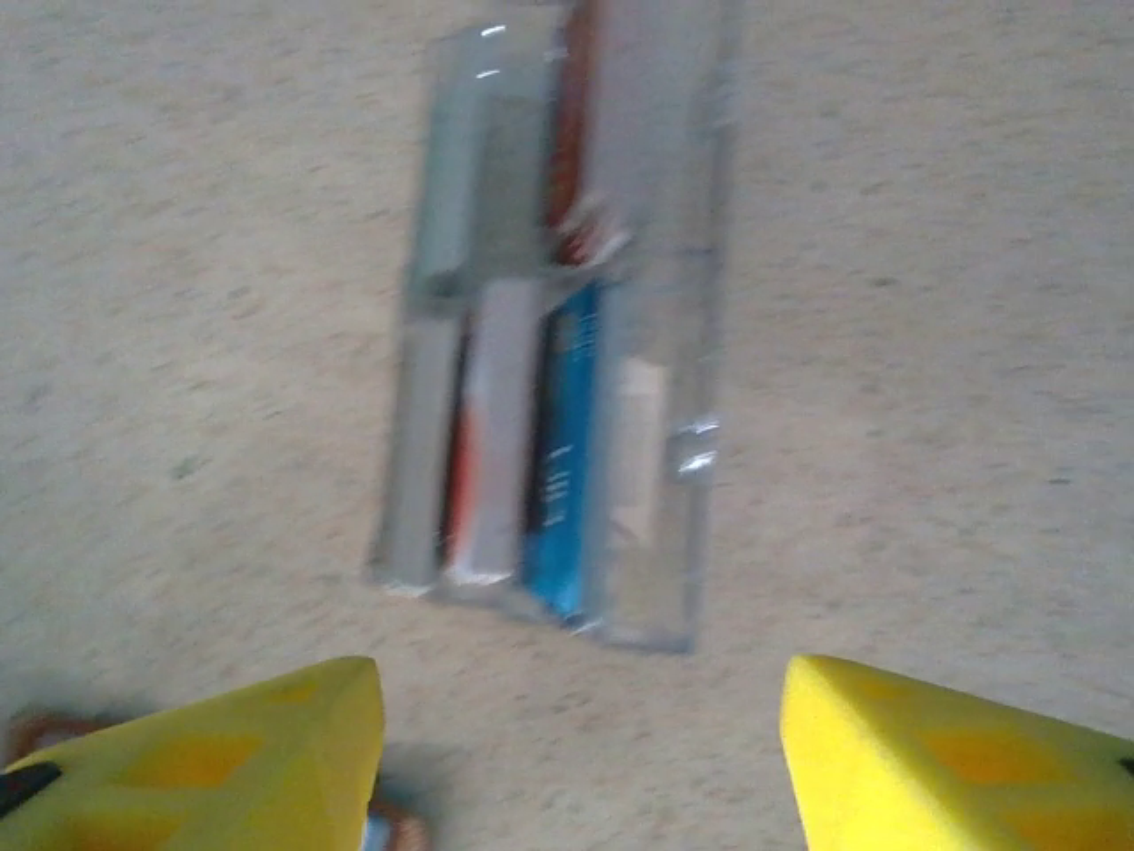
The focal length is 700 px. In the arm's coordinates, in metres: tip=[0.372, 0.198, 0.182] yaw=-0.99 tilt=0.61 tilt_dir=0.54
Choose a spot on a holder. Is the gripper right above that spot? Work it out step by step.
Holder: pixel (45, 727)
Where the gripper would land: (571, 620)
Error right in the picture ≈ -0.192 m
Error up in the picture ≈ -0.048 m
Picture right, in the arm's axes = (cos(yaw), sin(yaw)) = (cos(-0.99), sin(-0.99)) = (0.549, -0.836)
Picture up, in the arm's axes = (-sin(yaw), cos(yaw)) = (0.836, 0.549)
Move = error right * picture right + error up * picture up = -0.192 * (0.549, -0.836) + (-0.048) * (0.836, 0.549) = (-0.146, 0.134) m
Target = tip + move = (0.372, 0.198) + (-0.146, 0.134) = (0.226, 0.332) m
Length of the move = sqrt((-0.146)^2 + 0.134^2) = 0.198 m
Lined up (within 0.02 m)? 0.198 >= 0.02, so no
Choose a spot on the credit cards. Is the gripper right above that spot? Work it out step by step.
Credit cards: pixel (564, 445)
Where the gripper would land: (571, 620)
Error right in the picture ≈ -0.001 m
Error up in the picture ≈ 0.045 m
Picture right, in the arm's axes = (cos(yaw), sin(yaw)) = (cos(-0.99), sin(-0.99)) = (0.549, -0.836)
Picture up, in the arm's axes = (-sin(yaw), cos(yaw)) = (0.836, 0.549)
Move = error right * picture right + error up * picture up = -0.001 * (0.549, -0.836) + 0.045 * (0.836, 0.549) = (0.037, 0.026) m
Target = tip + move = (0.372, 0.198) + (0.037, 0.026) = (0.409, 0.224) m
Length of the move = sqrt(0.037^2 + 0.026^2) = 0.045 m
Lined up (within 0.02 m)? 0.045 >= 0.02, so no
